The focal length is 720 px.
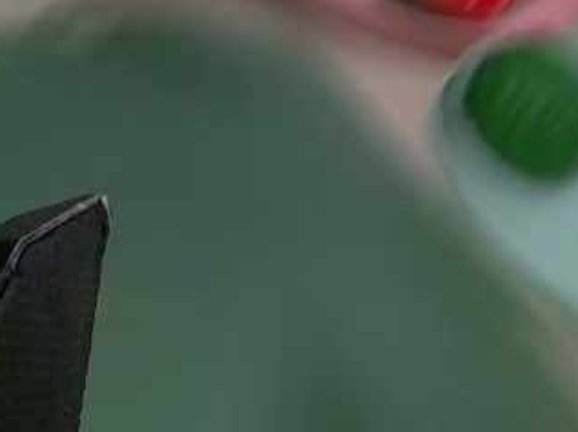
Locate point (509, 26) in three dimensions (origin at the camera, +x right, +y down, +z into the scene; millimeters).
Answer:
(123, -106, 394)

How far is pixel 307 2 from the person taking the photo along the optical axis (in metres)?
0.39

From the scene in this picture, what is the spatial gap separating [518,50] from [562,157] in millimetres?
53

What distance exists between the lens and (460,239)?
27.2 cm

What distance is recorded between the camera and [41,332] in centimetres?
7.6

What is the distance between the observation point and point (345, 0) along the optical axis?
0.39 metres

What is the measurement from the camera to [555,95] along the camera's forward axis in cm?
29.4

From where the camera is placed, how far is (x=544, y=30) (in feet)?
1.31

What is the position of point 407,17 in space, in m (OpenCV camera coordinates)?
(0.063, -0.106, 0.379)

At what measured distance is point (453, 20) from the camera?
385 mm

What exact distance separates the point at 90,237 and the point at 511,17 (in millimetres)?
362

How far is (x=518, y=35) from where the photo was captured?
39.0 centimetres

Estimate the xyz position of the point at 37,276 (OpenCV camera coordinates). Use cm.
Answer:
(-2.6, 0.6, 7.5)

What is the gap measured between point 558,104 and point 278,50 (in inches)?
5.27

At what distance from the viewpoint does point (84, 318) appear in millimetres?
92

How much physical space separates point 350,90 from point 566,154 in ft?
0.32
